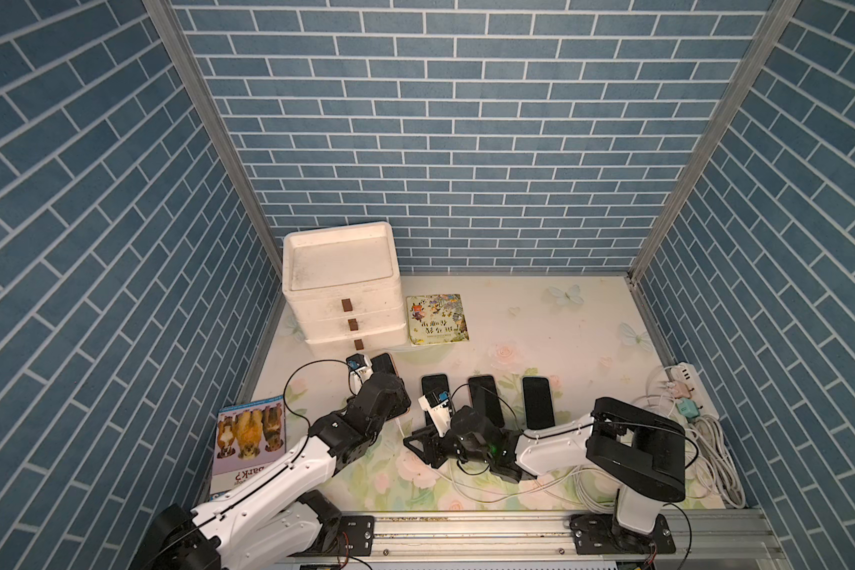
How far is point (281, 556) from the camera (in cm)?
57.3
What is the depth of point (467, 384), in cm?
96.8
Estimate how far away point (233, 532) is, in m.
0.430
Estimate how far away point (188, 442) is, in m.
0.797
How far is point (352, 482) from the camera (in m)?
0.821
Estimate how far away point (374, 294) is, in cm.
88.2
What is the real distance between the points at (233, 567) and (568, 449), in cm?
47.3
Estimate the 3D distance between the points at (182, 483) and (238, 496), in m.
0.459
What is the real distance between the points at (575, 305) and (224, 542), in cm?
102.9
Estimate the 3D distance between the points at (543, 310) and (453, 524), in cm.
65.0
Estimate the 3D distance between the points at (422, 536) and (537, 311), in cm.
68.2
